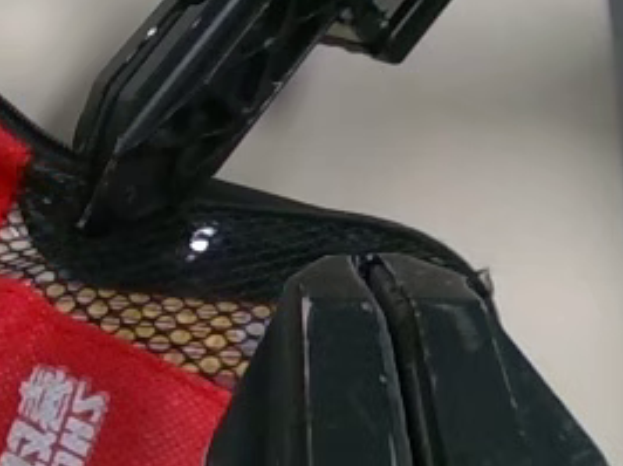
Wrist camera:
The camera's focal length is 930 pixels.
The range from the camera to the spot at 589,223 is 0.25 meters.
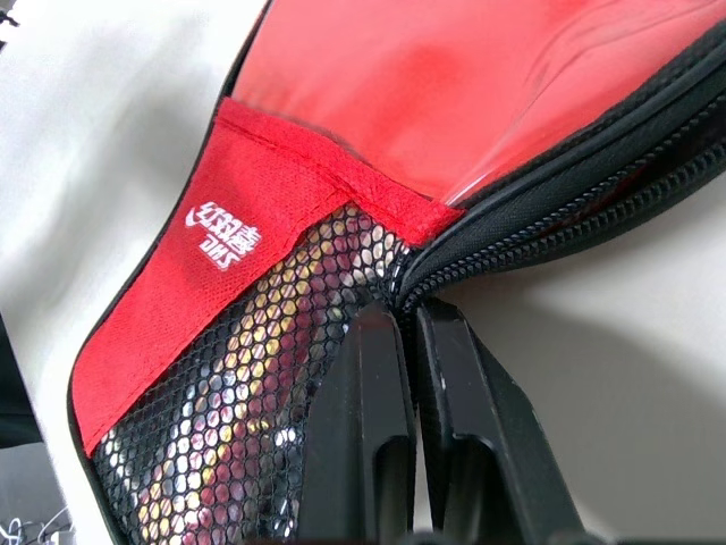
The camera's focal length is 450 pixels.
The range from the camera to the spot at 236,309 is 0.12 meters.
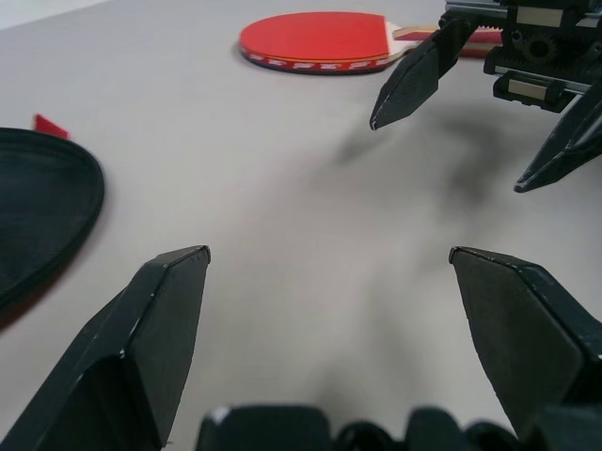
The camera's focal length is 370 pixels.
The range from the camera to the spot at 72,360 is 0.06 meters.
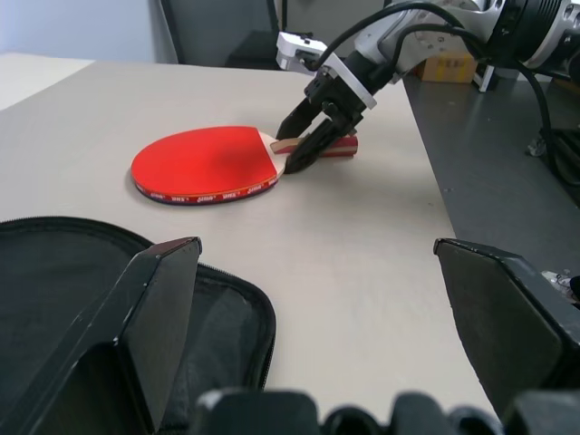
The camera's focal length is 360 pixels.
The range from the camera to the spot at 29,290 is 0.26 meters.
